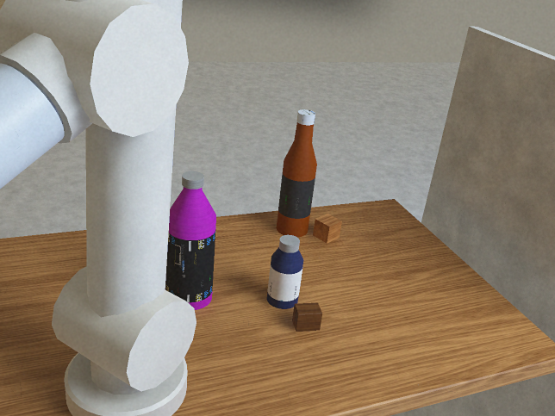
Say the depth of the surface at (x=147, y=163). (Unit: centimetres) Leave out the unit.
58.9
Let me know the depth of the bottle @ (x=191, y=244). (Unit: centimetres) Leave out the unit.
85.4
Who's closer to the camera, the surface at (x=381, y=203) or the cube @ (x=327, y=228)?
cube @ (x=327, y=228)
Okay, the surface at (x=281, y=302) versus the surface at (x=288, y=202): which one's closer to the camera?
surface at (x=281, y=302)
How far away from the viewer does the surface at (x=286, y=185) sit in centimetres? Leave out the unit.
108.5
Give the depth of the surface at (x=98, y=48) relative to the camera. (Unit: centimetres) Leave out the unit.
46.5
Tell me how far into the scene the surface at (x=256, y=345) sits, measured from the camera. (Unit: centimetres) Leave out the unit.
85.3
